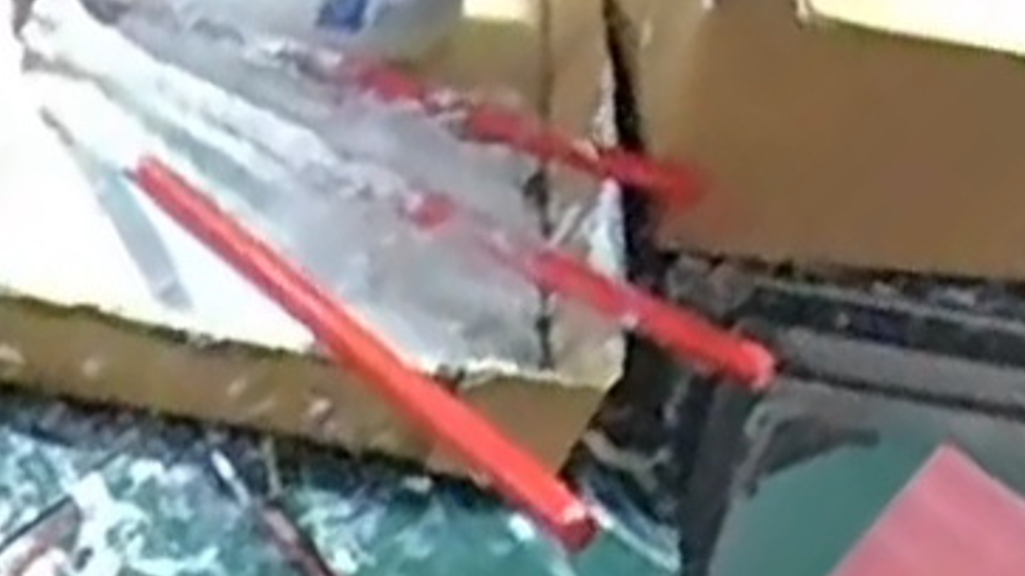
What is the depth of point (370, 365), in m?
0.489
